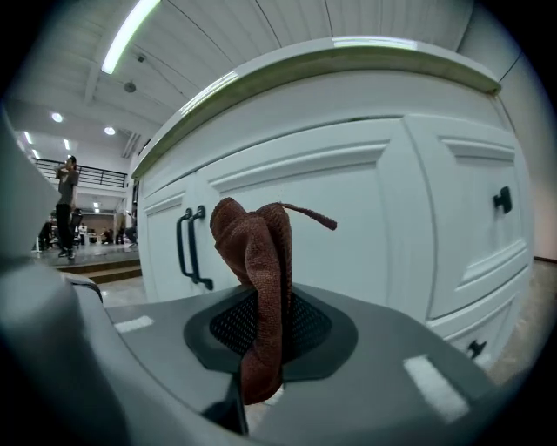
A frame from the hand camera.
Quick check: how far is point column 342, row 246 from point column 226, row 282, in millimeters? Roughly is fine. 151
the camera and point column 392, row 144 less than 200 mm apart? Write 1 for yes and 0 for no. 1
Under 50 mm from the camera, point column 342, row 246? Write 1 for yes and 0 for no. 0
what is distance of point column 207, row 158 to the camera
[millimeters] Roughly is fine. 182
